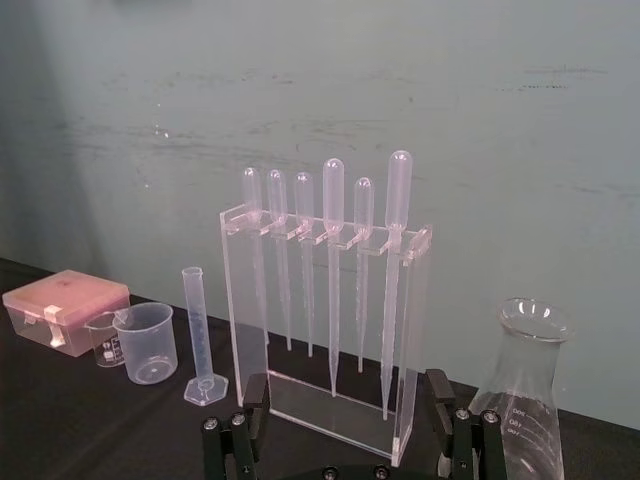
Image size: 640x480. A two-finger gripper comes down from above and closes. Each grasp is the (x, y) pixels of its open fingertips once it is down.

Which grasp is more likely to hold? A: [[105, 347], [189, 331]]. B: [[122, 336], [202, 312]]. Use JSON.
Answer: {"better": "A", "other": "finger_hits_object"}

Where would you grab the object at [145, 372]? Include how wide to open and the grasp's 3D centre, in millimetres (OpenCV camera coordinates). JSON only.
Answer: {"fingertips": [[107, 352], [187, 330]], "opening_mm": 76, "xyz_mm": [-180, 98, 403]}

